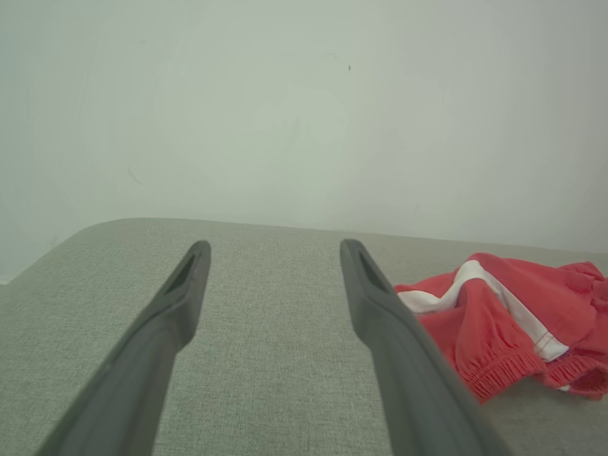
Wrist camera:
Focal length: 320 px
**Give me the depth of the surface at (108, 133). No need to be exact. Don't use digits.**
Fifty-seven centimetres

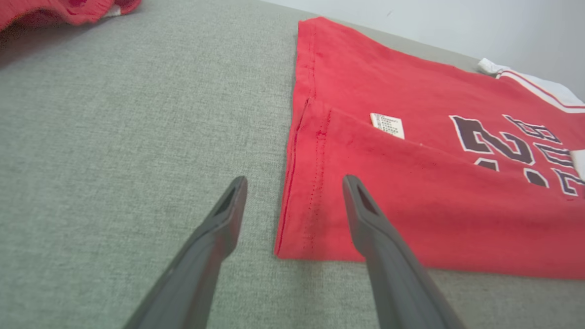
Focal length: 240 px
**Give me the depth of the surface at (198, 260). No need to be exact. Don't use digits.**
Seven centimetres

